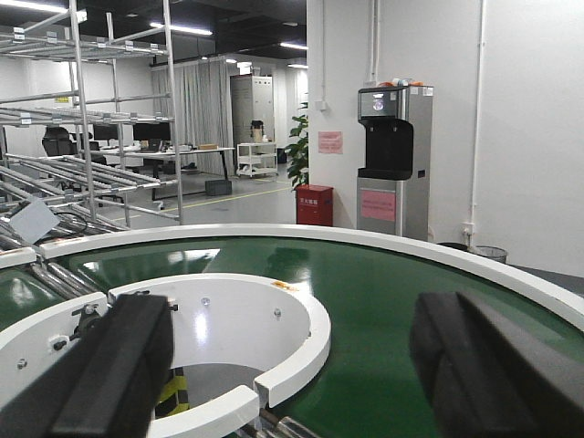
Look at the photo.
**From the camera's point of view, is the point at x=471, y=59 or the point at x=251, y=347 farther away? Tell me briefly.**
That would be the point at x=471, y=59.

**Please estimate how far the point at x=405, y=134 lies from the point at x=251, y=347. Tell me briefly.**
Best guess: 7.7 ft.

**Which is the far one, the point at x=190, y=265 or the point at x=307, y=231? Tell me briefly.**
I think the point at x=307, y=231.

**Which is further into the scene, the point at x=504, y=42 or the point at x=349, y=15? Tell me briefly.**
The point at x=349, y=15, I'd say.

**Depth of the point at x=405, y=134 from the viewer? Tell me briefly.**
The point at x=405, y=134 sits about 10.1 ft away.

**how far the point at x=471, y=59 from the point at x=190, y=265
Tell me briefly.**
Looks like 8.4 ft.

